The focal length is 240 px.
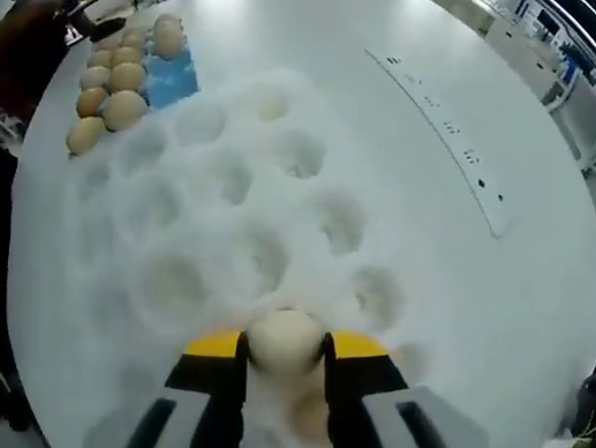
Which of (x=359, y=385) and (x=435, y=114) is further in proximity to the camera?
(x=435, y=114)

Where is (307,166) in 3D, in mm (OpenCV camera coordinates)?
(6, -37, 156)

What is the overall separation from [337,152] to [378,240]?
0.213 feet

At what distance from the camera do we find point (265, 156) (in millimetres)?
154

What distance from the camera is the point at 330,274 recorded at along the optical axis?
0.436 feet

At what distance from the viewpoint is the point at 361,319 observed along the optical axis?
0.13 m

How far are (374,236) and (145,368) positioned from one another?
0.16 meters

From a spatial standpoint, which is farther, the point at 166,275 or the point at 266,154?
the point at 266,154

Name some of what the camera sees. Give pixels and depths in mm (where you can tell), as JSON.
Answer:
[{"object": "table", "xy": [536, 282]}, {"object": "egg tray", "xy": [170, 76], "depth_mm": 190}, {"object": "pale egg", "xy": [285, 340], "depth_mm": 95}]

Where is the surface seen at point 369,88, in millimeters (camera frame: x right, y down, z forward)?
(82, -152, 235)

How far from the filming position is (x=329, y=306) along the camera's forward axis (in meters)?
0.13

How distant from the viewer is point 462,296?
0.17 meters

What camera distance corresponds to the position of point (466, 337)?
15.5 cm

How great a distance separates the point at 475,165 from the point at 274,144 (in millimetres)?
224

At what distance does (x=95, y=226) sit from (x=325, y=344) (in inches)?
6.66

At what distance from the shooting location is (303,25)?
28.1 cm

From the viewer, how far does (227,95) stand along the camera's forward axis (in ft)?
0.56

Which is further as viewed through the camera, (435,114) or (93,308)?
(435,114)
